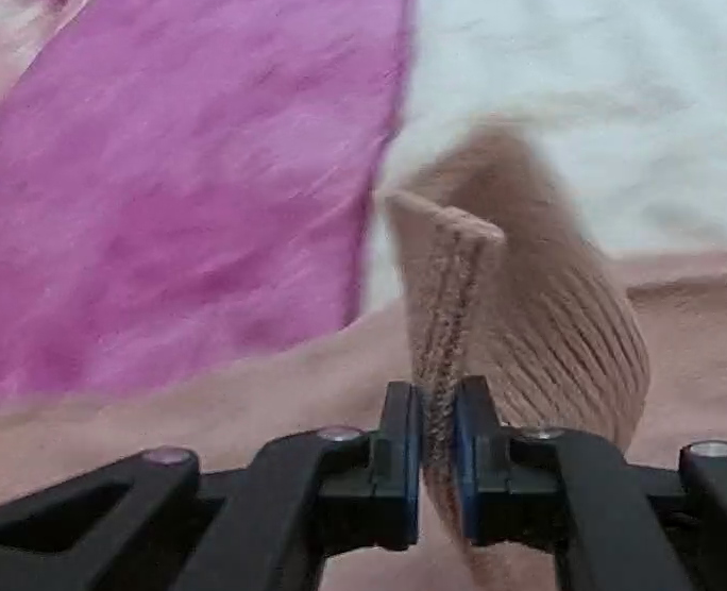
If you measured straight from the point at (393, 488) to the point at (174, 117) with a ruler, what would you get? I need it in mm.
~489 millimetres

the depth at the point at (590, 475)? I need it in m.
About 0.091 metres from the camera.

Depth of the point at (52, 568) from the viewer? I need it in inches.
That's 2.7 inches.

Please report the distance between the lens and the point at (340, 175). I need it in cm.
Somewhere near 41.4 centimetres.

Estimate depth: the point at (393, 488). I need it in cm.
I'd estimate 9.9 centimetres.

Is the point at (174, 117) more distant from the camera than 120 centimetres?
no

